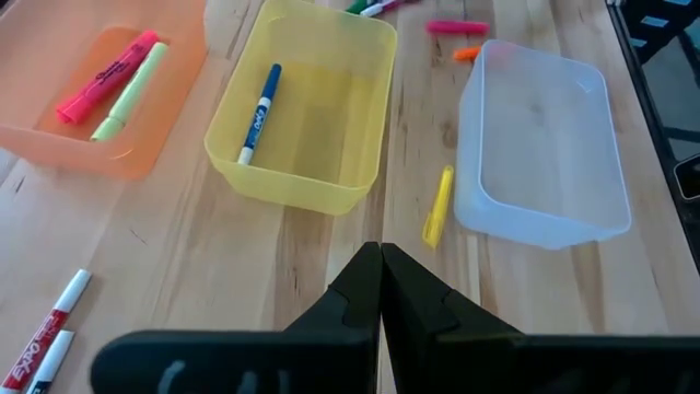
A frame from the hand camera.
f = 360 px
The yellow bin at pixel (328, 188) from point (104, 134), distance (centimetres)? 19.8
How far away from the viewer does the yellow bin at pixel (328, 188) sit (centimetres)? 25.6
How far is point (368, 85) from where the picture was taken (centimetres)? 38.0
